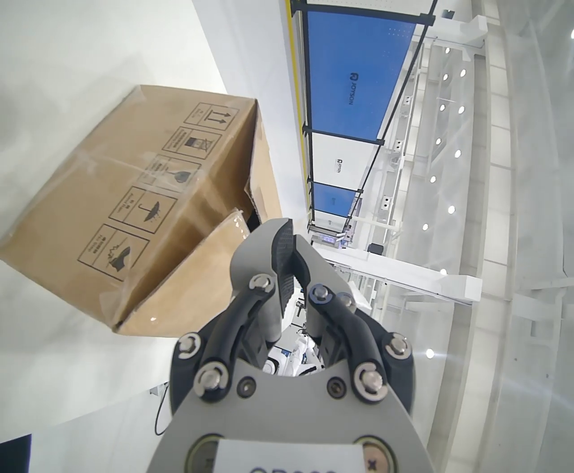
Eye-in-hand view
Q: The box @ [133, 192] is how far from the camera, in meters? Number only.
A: 0.176
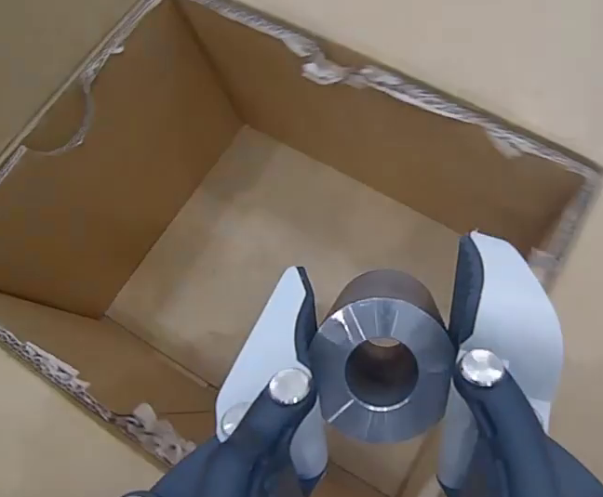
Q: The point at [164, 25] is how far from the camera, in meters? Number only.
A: 0.333
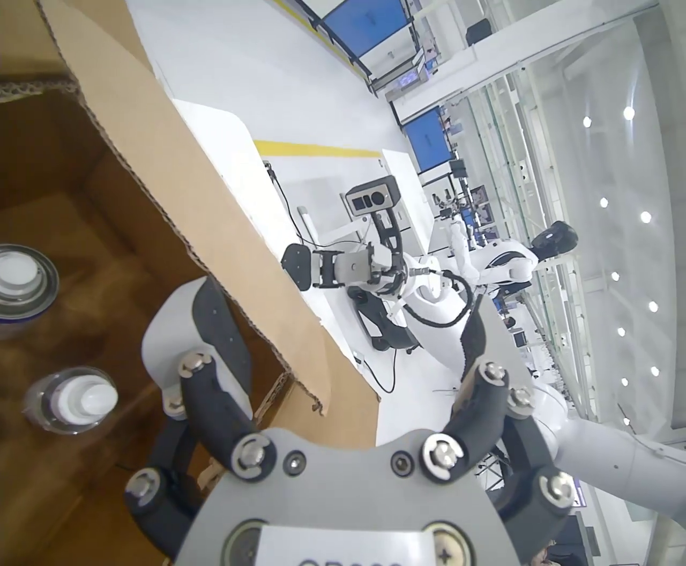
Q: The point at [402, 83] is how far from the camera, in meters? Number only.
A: 5.766
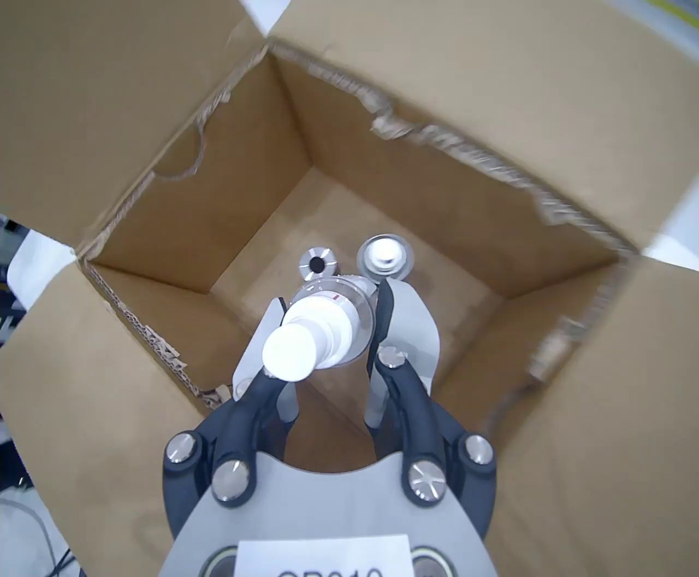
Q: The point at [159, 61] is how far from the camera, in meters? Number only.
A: 0.166
